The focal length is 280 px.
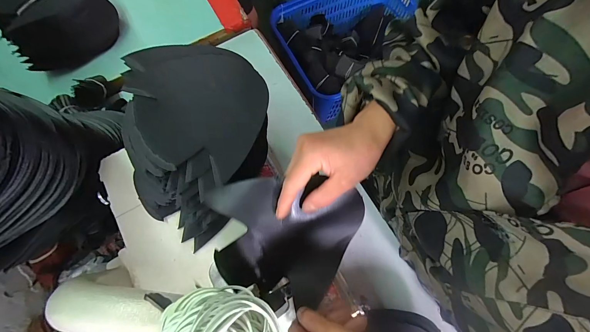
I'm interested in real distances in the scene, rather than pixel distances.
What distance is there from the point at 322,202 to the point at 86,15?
64.0 cm

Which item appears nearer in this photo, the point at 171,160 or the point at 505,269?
the point at 505,269

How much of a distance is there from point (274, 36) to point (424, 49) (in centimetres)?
95.9

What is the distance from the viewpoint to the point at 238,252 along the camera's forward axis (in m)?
0.305

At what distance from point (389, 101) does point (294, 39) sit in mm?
994

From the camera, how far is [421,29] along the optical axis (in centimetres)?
31.6

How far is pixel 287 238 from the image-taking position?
32.2 cm

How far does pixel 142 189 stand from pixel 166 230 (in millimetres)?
62

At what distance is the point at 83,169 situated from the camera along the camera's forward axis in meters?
0.335

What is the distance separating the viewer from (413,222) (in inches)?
13.48

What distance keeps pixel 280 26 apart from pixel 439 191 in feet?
3.620

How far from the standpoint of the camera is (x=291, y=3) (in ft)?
3.909

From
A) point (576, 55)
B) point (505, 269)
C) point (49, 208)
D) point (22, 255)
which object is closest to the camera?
point (576, 55)

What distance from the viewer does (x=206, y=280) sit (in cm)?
34.1

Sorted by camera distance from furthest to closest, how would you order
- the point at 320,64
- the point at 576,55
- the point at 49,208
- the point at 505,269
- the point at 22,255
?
the point at 320,64 > the point at 22,255 > the point at 49,208 > the point at 505,269 > the point at 576,55

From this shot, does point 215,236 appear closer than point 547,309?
No

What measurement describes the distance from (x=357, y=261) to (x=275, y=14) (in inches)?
42.64

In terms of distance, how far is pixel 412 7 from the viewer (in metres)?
1.315

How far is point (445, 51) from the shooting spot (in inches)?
12.15

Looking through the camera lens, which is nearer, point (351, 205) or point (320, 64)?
point (351, 205)

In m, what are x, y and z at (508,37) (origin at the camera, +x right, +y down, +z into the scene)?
(0.183, -0.110, 0.237)

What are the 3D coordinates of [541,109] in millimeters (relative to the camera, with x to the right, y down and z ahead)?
(179, -41, 200)

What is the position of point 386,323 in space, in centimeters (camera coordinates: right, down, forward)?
(13.7, 23.6, 41.5)
